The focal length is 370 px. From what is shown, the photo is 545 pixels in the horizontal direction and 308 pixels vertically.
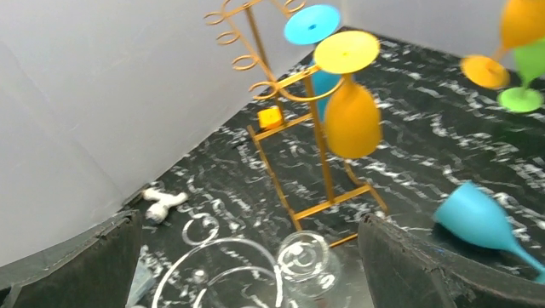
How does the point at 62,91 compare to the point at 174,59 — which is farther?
the point at 174,59

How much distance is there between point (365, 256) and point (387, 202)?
0.583m

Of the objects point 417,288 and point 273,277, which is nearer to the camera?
point 417,288

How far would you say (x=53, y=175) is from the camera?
686 millimetres

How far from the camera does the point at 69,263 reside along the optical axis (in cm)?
8.9

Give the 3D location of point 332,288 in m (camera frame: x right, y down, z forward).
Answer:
(0.065, 0.146, 0.394)

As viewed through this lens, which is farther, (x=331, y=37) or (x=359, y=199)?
(x=359, y=199)

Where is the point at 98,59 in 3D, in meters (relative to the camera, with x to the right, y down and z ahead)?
(-0.320, -0.172, 0.668)

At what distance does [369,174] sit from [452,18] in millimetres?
439

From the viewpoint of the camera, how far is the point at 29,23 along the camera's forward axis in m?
0.569

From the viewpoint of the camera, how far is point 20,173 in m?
0.641

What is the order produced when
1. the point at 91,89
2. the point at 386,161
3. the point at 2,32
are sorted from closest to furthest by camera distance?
the point at 2,32 < the point at 91,89 < the point at 386,161

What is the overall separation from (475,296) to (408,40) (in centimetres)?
104.2

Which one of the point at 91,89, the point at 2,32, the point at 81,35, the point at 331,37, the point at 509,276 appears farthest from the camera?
the point at 91,89

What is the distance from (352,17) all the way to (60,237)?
0.954 meters

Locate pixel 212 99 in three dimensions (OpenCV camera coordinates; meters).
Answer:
(-0.146, -0.130, 0.896)

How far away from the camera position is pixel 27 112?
0.616 meters

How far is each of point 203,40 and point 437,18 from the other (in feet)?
1.821

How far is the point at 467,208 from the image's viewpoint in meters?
0.583

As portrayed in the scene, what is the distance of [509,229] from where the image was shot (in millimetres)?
569

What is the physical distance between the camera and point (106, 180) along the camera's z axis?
772 millimetres

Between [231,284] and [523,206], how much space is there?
522mm

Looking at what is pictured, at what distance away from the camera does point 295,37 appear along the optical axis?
0.509m
